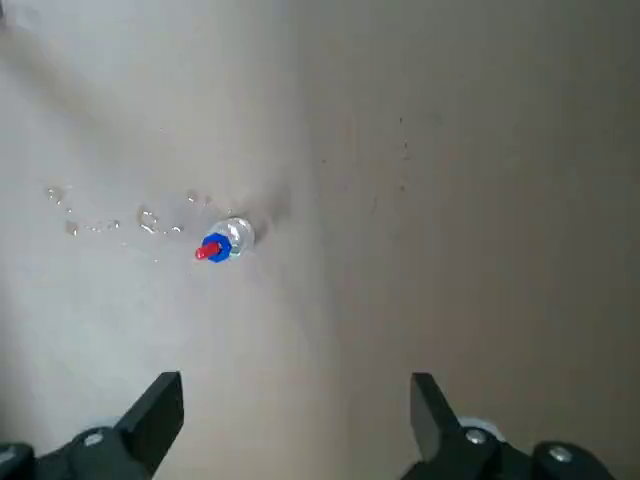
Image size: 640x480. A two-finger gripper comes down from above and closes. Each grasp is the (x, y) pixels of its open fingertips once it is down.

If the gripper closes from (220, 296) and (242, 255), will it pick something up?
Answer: No

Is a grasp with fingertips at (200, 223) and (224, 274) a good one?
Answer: Yes

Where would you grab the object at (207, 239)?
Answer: [[207, 226], [230, 265]]

